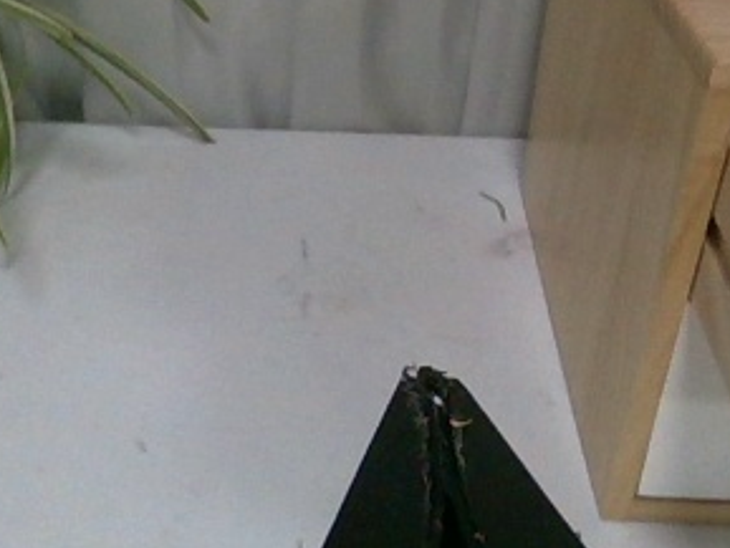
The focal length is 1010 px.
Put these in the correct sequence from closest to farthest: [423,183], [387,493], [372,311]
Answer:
[387,493]
[372,311]
[423,183]

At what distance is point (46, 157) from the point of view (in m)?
0.634

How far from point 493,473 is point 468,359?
42.8 centimetres

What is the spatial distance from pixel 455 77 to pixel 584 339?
9.89 inches

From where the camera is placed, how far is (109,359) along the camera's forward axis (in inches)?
19.35

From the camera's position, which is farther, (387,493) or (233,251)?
(233,251)

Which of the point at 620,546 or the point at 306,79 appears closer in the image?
the point at 620,546

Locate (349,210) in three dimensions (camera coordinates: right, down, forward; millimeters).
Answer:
(-9, -39, 609)

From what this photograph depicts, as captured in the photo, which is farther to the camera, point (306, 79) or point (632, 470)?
point (306, 79)

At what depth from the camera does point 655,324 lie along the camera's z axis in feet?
1.225

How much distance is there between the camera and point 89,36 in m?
0.596

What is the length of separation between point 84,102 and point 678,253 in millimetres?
443

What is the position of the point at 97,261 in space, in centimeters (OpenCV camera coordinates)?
(-14.7, -0.7, 55.3)

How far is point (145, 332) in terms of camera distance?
0.510m

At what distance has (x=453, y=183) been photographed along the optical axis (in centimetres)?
64.2

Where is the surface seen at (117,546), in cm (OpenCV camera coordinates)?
(-9.8, 10.7, 40.6)

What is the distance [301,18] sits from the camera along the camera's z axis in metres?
0.623

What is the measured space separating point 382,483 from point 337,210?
528 millimetres

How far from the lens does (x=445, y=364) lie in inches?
19.90

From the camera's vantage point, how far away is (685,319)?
0.373 meters

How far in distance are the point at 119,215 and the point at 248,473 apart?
0.699 feet

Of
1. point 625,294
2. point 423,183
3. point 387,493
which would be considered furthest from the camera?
point 423,183

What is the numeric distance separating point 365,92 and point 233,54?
0.295 ft
